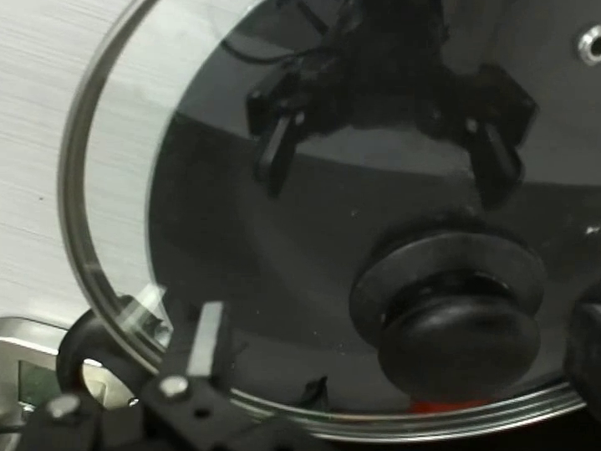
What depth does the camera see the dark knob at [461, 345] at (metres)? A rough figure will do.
0.17 m
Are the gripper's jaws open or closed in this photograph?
They appear open.
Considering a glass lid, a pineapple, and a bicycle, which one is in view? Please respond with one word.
Lid
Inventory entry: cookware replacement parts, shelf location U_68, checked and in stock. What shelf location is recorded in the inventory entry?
U_68
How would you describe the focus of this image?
The image is somewhat soft and lacks fine detail.
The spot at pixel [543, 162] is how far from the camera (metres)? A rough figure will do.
0.19 m
